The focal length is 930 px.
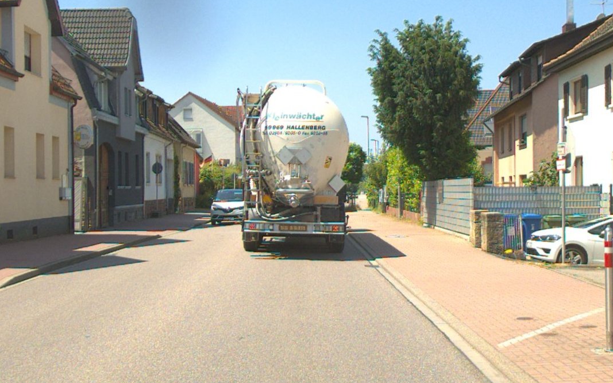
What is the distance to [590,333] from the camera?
9357mm

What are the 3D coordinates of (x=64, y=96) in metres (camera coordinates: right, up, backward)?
(-8.16, 3.05, -31.49)

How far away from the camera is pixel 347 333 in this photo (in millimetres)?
9937

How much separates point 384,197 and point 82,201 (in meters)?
24.8

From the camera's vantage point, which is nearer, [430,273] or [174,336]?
[174,336]

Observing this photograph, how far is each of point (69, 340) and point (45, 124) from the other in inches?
825

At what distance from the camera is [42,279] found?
16688 millimetres

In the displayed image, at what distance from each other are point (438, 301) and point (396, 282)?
10.5 feet

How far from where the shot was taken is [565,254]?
21.4 m

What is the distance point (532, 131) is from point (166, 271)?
27431 mm

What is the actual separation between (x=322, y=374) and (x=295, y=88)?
44.5 ft

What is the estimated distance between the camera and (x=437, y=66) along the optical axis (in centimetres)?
3305

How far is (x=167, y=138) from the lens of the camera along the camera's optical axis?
5629 cm

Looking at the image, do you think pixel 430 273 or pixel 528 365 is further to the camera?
pixel 430 273

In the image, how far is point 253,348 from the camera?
8.93m

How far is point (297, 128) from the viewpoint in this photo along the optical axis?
2042 centimetres

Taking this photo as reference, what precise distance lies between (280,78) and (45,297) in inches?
351

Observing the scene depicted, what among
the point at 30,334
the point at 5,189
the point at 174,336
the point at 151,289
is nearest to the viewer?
the point at 174,336

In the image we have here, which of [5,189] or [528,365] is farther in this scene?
[5,189]

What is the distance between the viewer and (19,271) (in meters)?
17.4

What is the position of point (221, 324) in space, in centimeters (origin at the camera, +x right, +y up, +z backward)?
(-97, -145, -1064)

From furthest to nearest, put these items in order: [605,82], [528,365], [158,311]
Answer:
[605,82]
[158,311]
[528,365]

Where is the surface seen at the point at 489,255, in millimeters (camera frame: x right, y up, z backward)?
(4338, -1457, -21890)
